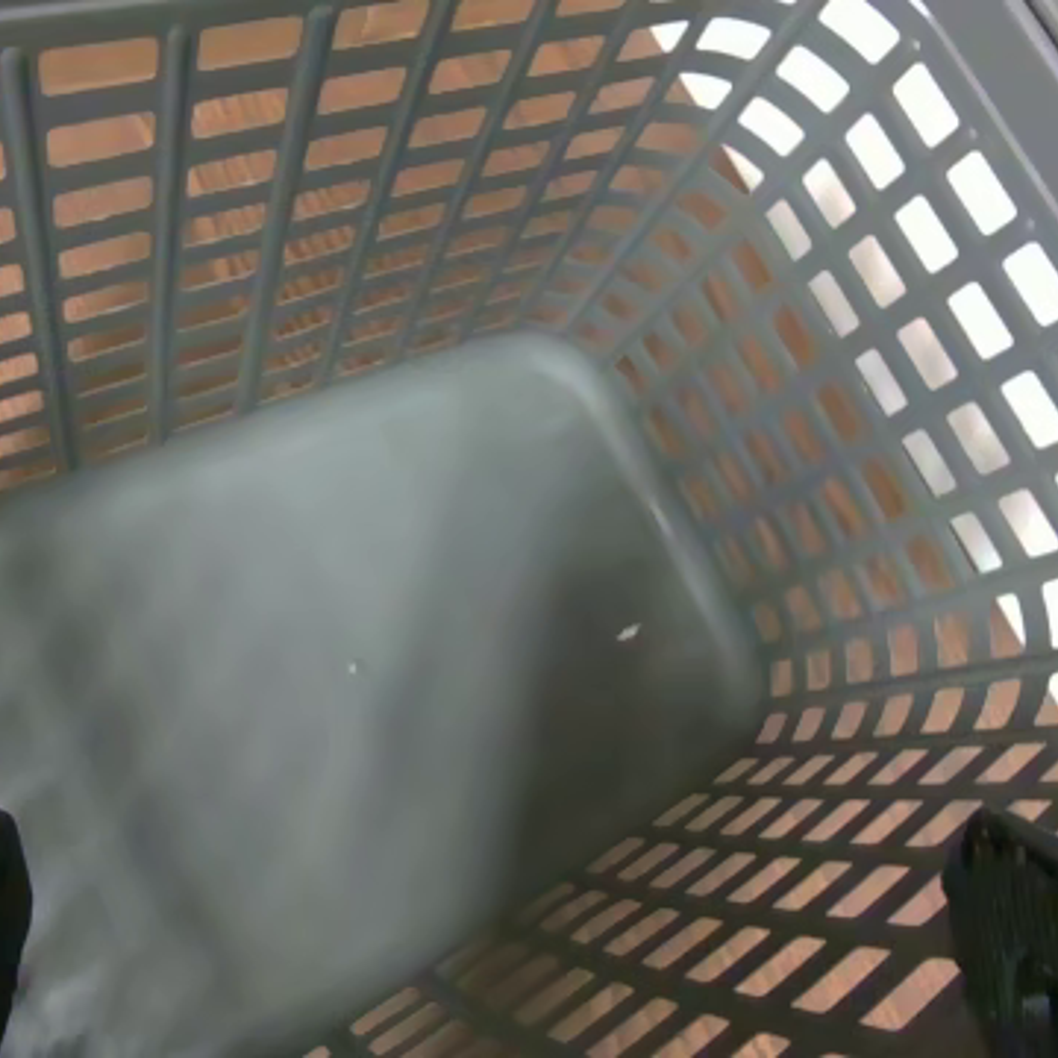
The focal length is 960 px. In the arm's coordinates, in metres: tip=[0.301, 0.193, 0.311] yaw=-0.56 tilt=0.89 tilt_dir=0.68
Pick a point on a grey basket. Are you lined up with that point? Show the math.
Grey basket: pixel (944, 442)
Spot straight below the gripper: (177, 886)
Error right in the picture: about 0.242 m
Error up in the picture: about 0.158 m
Picture right, in the arm's axes = (cos(yaw), sin(yaw)) = (cos(-0.56), sin(-0.56)) = (0.847, -0.531)
Picture up, in the arm's axes = (-sin(yaw), cos(yaw)) = (0.531, 0.847)
Move = error right * picture right + error up * picture up = 0.242 * (0.847, -0.531) + 0.158 * (0.531, 0.847) = (0.289, 0.005) m
Target = tip + move = (0.301, 0.193) + (0.289, 0.005) = (0.590, 0.198) m
Distance to move = sqrt(0.289^2 + 0.005^2) = 0.289 m
Lined up (within 0.02 m)? 0.289 >= 0.02, so no
